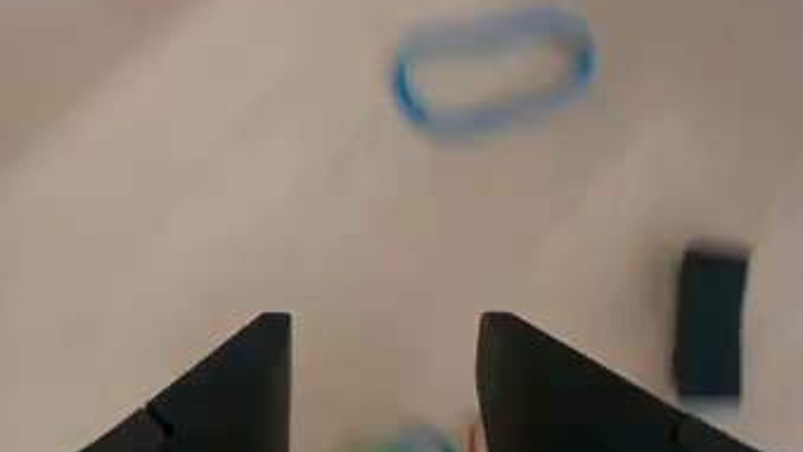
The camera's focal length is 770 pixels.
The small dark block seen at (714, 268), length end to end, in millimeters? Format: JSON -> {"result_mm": 50}
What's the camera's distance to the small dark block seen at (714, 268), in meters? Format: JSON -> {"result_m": 0.250}
